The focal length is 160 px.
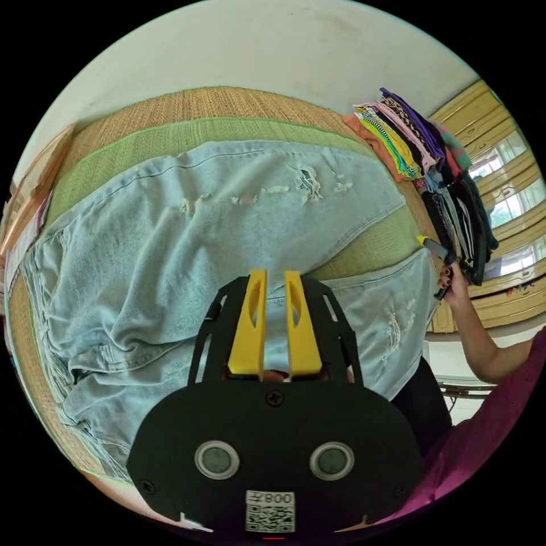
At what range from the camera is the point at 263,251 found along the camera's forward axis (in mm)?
222

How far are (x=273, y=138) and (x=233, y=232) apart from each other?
31.2 cm

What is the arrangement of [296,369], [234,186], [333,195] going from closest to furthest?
1. [296,369]
2. [234,186]
3. [333,195]

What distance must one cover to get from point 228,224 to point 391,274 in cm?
36.3

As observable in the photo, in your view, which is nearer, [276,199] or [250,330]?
[250,330]

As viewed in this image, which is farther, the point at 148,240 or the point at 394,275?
the point at 394,275

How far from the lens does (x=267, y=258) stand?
0.22 metres

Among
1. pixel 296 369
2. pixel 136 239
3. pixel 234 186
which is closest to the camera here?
pixel 296 369

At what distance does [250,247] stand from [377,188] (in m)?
0.48

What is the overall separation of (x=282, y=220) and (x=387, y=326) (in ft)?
0.97

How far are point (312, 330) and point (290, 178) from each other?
0.987ft

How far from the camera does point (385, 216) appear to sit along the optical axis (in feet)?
1.26

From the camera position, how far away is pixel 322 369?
0.06m

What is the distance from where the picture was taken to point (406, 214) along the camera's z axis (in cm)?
47.0

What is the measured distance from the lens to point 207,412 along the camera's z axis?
40 mm

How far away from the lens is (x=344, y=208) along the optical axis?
317mm

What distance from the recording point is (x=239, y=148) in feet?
0.84

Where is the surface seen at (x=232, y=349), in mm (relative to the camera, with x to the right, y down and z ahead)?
(-20, 33, 67)

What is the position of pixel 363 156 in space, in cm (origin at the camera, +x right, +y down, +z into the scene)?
(34.1, -47.5, 46.7)

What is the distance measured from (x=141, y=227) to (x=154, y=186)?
0.07m

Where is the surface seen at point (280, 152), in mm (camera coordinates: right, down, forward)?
(9, -274, 289)

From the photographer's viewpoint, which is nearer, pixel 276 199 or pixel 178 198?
pixel 178 198

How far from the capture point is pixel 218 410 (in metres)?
0.04
